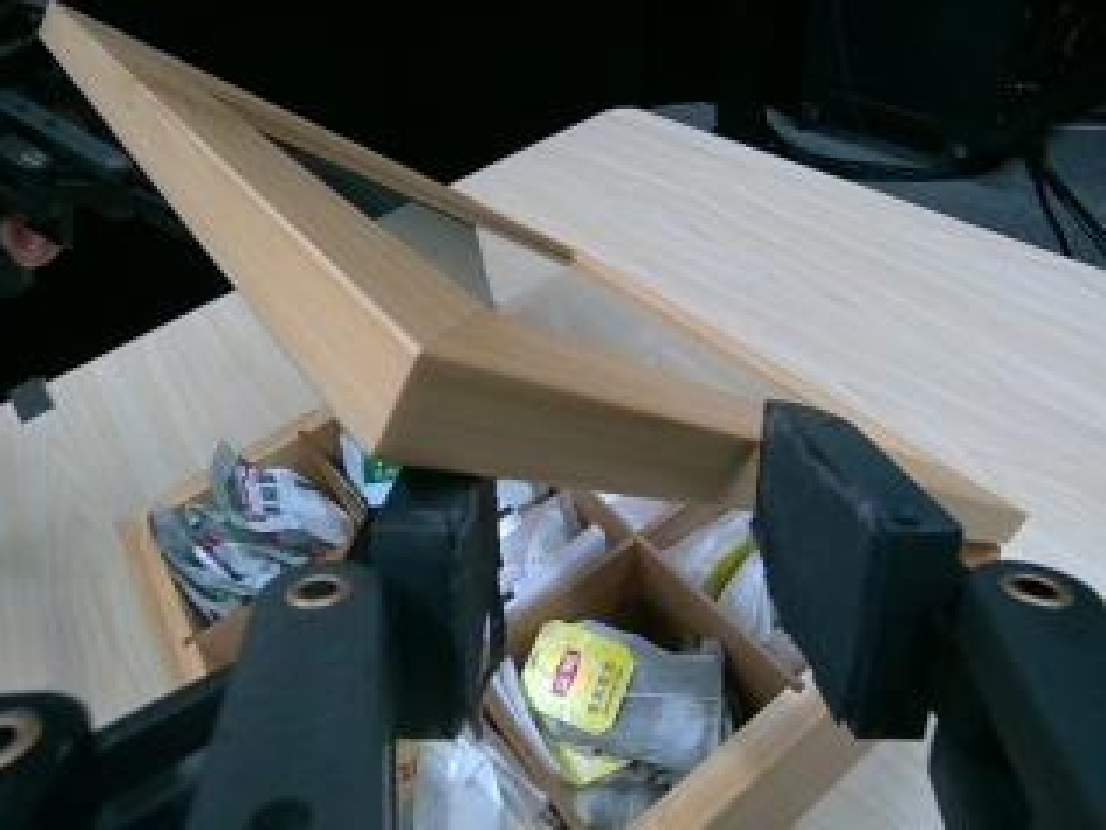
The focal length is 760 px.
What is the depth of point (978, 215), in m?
1.560
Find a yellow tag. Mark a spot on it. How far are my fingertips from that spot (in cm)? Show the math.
Where the fingertips would meet: at (622, 453), depth: about 11.2 cm
Yellow tag: at (582, 663), depth: about 23.8 cm
Ahead = object depth - fingertip depth = 23.8 - 11.2 = 12.6 cm
Right of the fingertips: about -0.2 cm
Down from the fingertips: about 7.3 cm
Straight-line distance = sqrt(ahead^2 + right^2 + down^2) = sqrt(12.6^2 + (-0.2)^2 + 7.3^2) = 14.6 cm
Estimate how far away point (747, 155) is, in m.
0.591
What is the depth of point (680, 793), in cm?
19.5
